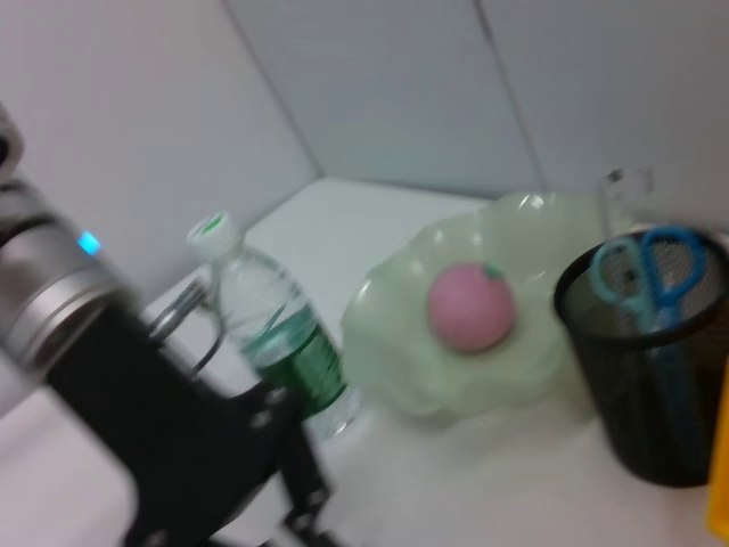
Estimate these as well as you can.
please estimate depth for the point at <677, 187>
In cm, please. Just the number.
50.6
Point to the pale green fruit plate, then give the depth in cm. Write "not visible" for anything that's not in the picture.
<394, 343>, 52.4 cm
